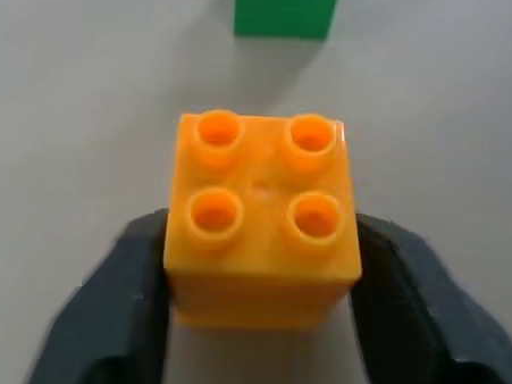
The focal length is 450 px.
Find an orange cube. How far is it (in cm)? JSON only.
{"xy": [261, 223], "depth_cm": 7.8}
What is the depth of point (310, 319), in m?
0.092
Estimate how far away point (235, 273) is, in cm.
7.4
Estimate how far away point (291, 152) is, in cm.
8.0
